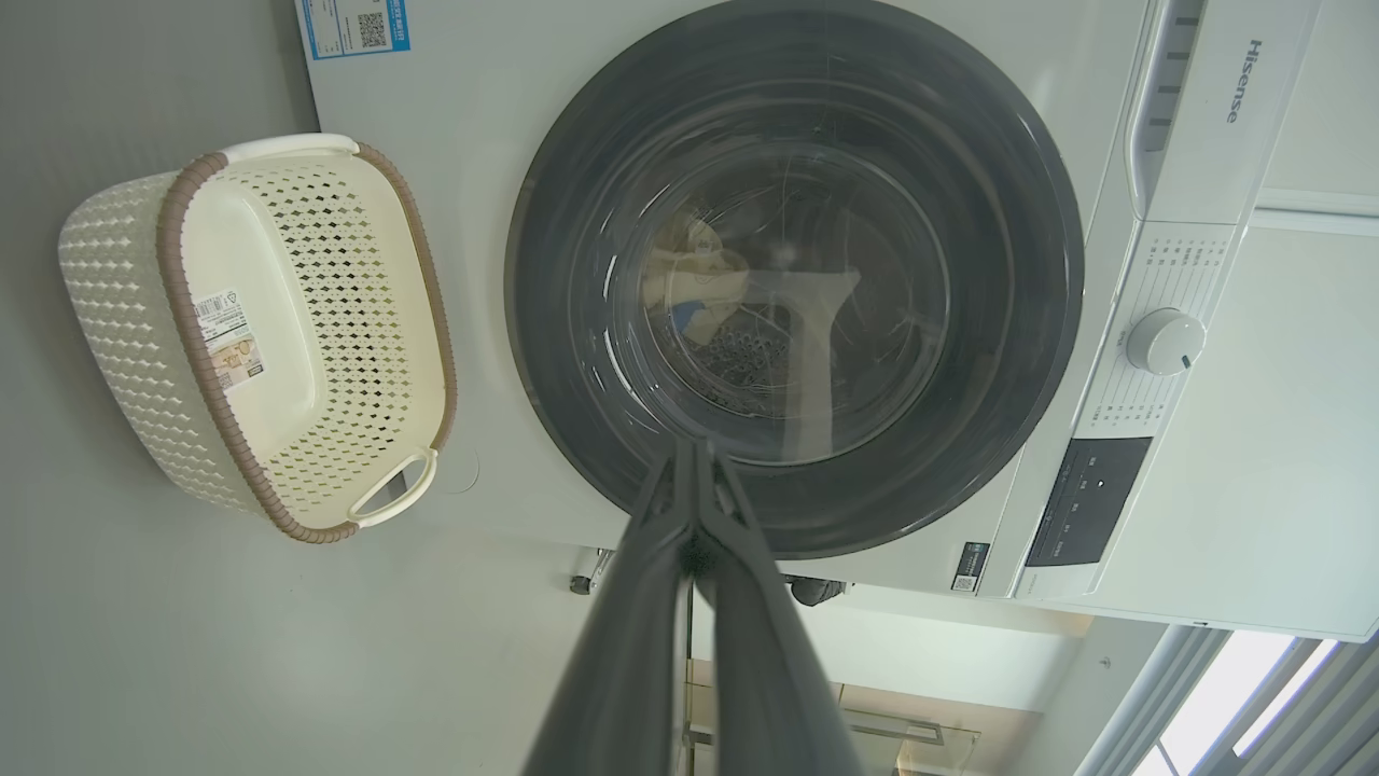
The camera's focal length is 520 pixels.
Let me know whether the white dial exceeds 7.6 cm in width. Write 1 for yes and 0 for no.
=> 0
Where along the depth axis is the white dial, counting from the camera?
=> 40.3 cm.
